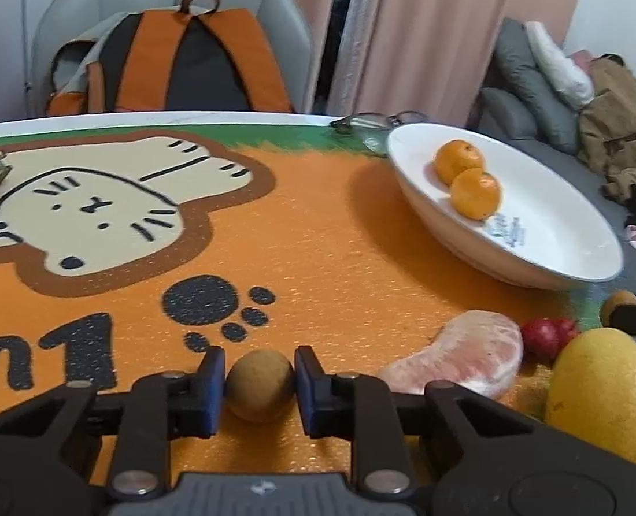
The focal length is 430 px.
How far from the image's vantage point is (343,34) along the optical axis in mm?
1524

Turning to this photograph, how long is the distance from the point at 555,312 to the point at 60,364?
287mm

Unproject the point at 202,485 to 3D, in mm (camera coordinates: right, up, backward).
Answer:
(-17, -35, -58)

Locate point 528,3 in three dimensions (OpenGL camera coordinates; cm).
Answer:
(113.6, 128.4, -174.3)

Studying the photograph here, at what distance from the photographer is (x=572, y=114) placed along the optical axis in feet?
5.68

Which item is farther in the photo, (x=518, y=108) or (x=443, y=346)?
(x=518, y=108)

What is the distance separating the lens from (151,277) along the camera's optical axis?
0.20m

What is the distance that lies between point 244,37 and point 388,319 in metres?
0.55

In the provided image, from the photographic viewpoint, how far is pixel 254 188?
0.939ft

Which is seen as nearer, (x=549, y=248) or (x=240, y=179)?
(x=240, y=179)

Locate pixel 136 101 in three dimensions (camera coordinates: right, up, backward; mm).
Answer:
(-235, 208, -505)

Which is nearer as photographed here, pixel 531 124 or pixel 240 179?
pixel 240 179

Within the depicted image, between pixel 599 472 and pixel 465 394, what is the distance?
0.04 meters

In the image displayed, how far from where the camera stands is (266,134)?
35.9 centimetres

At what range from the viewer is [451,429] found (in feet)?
0.26

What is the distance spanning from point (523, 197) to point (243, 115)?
0.27m

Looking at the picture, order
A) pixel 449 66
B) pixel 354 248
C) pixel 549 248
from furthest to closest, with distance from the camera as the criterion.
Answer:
pixel 449 66
pixel 549 248
pixel 354 248

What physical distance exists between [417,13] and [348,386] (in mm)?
1743

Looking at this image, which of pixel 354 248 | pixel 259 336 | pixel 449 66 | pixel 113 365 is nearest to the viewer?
pixel 113 365

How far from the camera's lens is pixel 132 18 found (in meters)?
0.55

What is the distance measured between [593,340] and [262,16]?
0.69m

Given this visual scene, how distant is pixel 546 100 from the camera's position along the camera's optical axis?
1736mm

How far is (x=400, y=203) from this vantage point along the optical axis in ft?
1.04
